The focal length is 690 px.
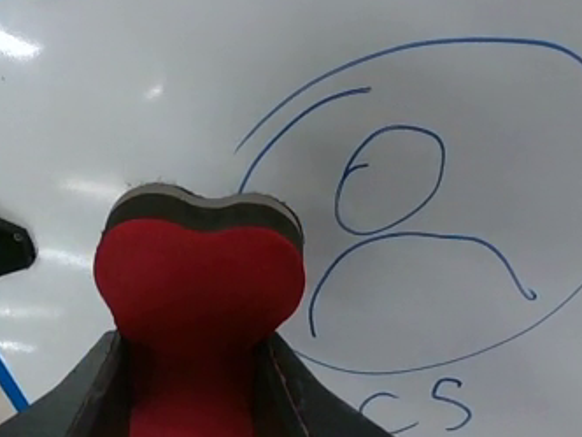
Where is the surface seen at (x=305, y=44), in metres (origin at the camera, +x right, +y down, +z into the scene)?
(0.003, -0.045, 0.184)

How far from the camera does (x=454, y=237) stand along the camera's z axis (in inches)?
8.43

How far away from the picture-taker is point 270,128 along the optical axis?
7.64 inches

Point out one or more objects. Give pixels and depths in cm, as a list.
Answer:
- large circle [460,188]: 20.6 cm
- whiteboard [158,65]: 18.4 cm
- red bone-shaped eraser [198,285]: 12.8 cm

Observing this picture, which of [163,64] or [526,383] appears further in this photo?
[526,383]

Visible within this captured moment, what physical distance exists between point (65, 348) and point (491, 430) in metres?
0.15

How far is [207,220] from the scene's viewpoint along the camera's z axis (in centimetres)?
12.6

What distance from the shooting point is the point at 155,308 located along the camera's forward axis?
129mm

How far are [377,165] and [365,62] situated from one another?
1.18 inches

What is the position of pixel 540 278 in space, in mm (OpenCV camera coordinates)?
(76, 19, 223)

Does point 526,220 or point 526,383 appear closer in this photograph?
point 526,220

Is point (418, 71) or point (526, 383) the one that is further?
point (526, 383)

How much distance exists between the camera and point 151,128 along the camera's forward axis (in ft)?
0.63

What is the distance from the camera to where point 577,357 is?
238mm

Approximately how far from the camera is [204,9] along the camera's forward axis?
0.18 metres

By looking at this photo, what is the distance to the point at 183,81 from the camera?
0.19 meters

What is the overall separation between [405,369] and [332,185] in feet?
0.25

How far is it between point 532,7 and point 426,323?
0.325 ft
